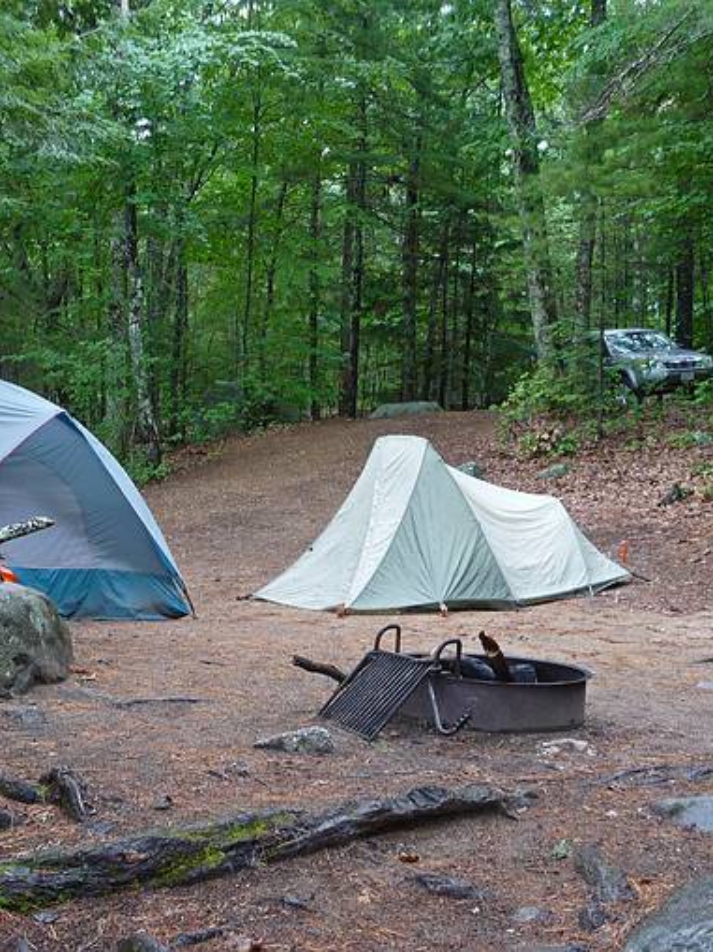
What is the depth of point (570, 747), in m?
4.184
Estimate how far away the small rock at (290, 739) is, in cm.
407.4
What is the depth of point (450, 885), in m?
2.836
